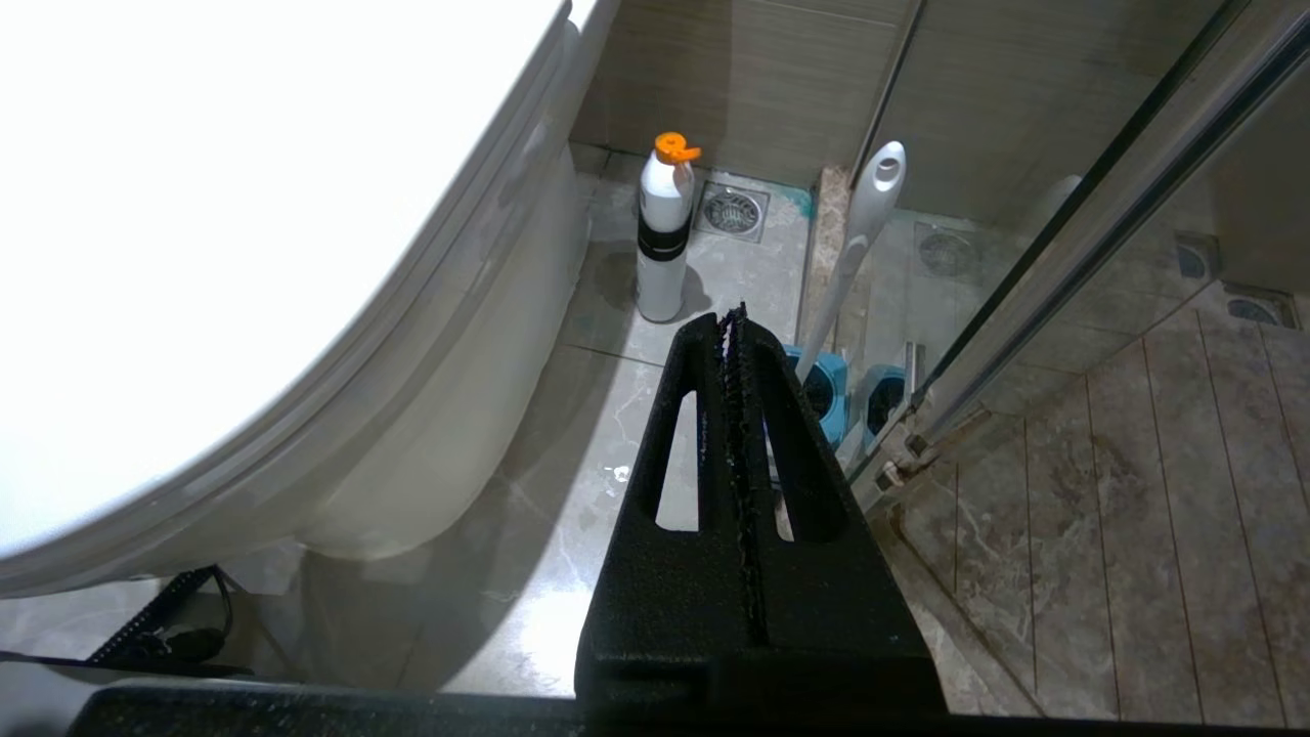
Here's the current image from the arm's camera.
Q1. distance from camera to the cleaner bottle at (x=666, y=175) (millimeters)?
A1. About 656 millimeters

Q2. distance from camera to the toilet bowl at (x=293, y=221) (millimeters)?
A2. About 358 millimeters

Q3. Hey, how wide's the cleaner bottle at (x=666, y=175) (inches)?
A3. About 2.2 inches

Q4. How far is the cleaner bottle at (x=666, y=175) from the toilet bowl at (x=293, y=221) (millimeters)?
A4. About 381 millimeters

